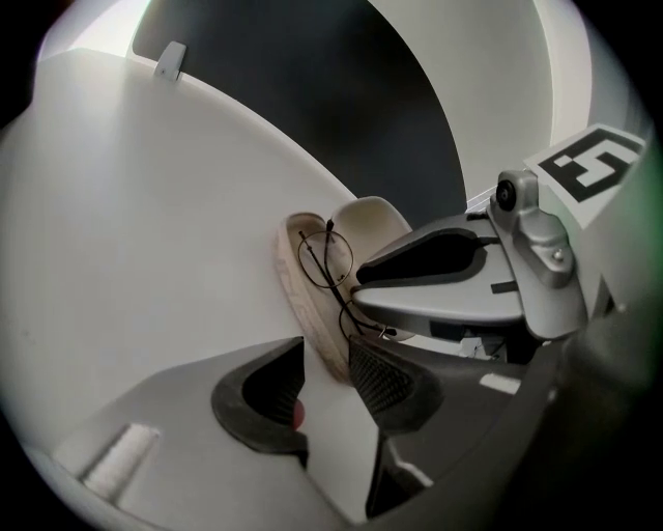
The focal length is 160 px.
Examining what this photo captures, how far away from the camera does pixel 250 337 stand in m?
0.084

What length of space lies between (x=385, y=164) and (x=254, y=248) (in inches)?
11.17

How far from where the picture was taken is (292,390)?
0.291ft

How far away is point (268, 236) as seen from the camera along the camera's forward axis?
0.423ft

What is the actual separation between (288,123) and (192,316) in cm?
27.6

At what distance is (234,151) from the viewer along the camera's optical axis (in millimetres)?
134

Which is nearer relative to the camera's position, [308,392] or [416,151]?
[308,392]

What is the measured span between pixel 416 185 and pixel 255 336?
387mm

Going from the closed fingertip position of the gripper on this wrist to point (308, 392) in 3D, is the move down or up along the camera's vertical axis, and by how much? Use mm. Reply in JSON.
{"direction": "down", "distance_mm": 39}

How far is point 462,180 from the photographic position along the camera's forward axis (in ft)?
0.906

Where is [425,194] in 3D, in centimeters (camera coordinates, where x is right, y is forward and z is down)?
(22.5, 31.9, -16.4)

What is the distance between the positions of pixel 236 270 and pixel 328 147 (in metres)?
0.252

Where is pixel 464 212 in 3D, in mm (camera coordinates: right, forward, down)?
(391, 360, -150)

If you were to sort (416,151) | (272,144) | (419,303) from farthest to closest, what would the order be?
(416,151) → (272,144) → (419,303)

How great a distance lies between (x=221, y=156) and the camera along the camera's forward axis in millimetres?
117

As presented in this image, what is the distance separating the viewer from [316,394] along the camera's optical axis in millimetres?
96

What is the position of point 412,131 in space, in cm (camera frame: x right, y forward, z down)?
(14.2, 20.2, -22.7)

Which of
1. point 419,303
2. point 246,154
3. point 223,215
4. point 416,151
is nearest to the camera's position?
point 419,303

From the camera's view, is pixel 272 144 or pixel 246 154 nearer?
pixel 246 154

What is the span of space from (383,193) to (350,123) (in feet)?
0.536

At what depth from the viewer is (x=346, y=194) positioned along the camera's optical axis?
0.316 metres

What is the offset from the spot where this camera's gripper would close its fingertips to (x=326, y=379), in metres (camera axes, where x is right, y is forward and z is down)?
(-0.011, 0.003, 0.043)

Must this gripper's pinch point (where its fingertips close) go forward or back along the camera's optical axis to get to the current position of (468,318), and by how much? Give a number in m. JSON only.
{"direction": "back", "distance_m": 0.049}

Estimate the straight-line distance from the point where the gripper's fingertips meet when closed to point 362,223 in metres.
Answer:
0.122

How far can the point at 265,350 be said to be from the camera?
0.277 feet

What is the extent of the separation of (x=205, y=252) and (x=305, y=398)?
11.8 cm

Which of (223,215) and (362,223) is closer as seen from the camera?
(223,215)
